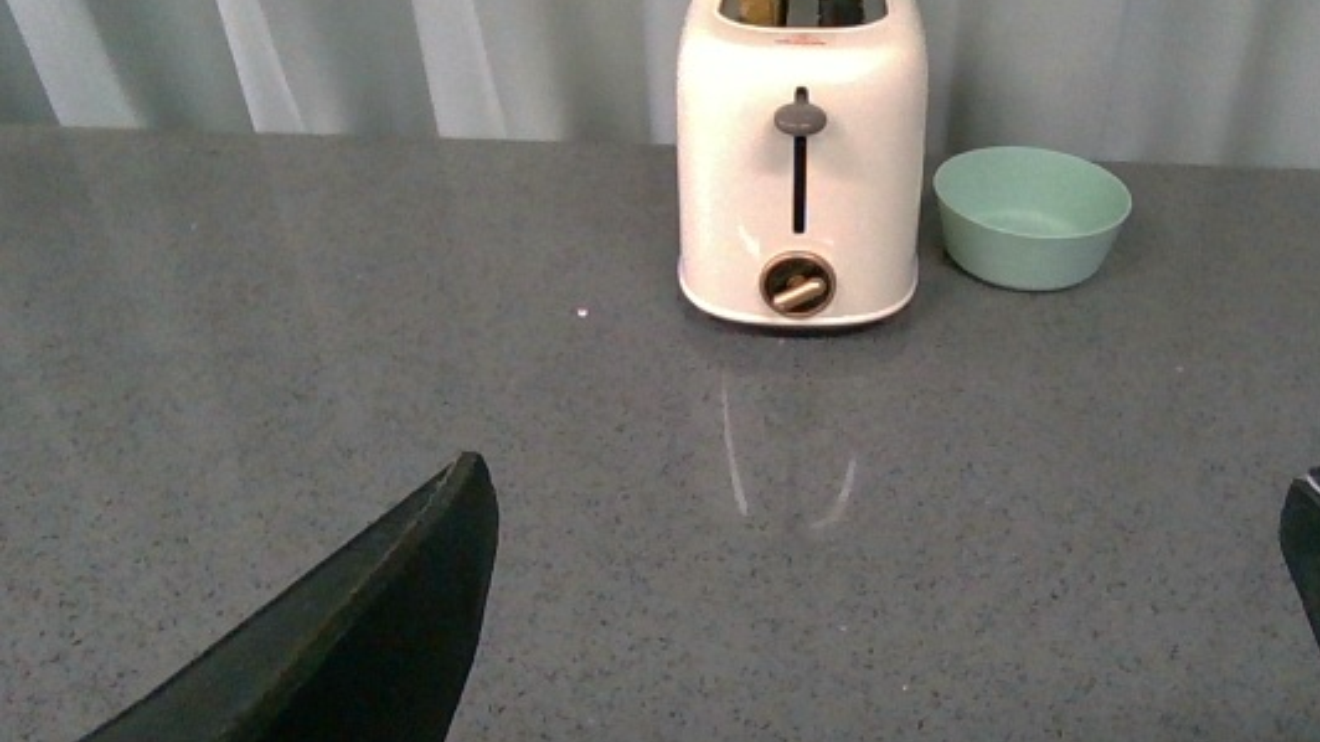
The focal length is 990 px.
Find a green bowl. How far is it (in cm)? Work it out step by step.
Location: (1033, 209)
Edge pixels: (944, 218), (1125, 218)
Span in the image = 1125 - 944 = 181 px
True span ~ 11.4 cm
Distance = focal length * true span / span in the image = 990 * 11.4 / 181 = 62.4 cm
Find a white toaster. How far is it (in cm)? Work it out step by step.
Location: (802, 112)
Edge pixels: (678, 136), (924, 136)
Span in the image = 924 - 678 = 246 px
True span ~ 12.1 cm
Distance = focal length * true span / span in the image = 990 * 12.1 / 246 = 48.7 cm
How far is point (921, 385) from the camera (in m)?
0.514
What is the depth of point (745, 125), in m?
0.468
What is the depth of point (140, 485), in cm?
44.4
